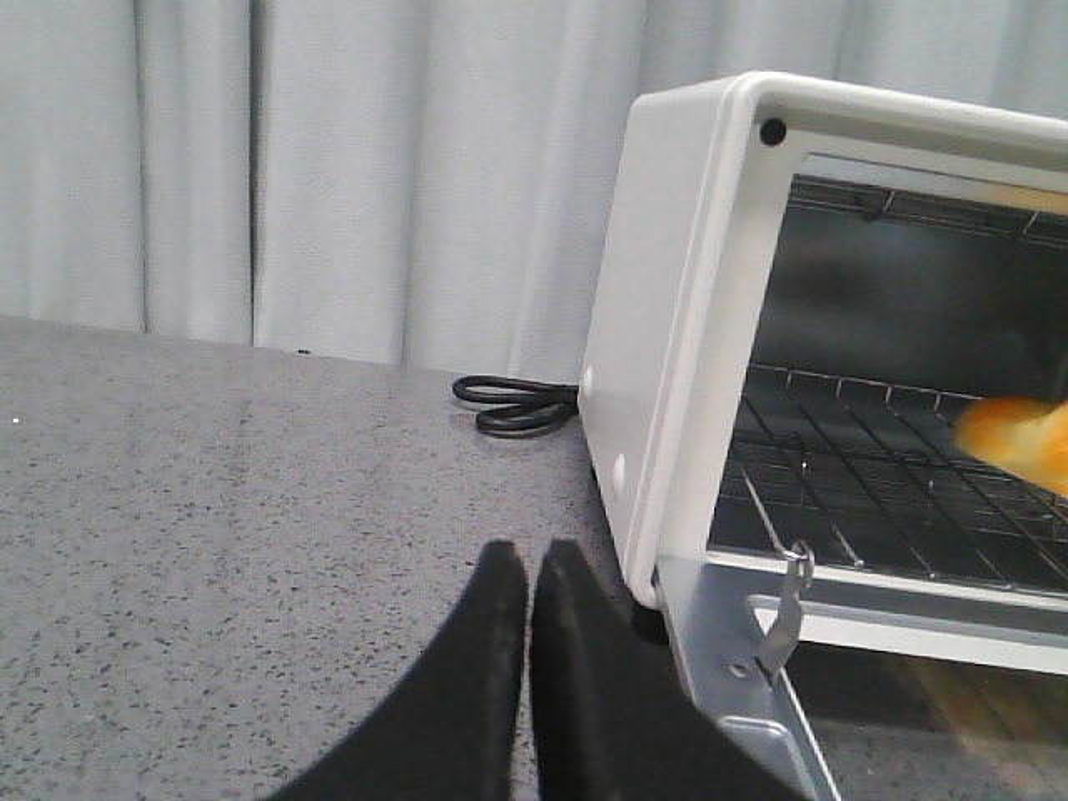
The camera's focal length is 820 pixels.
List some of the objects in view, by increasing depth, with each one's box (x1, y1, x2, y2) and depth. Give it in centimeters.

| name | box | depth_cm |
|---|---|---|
| orange bread | [955, 397, 1068, 497] | 31.3 |
| black power cord | [452, 375, 577, 439] | 53.2 |

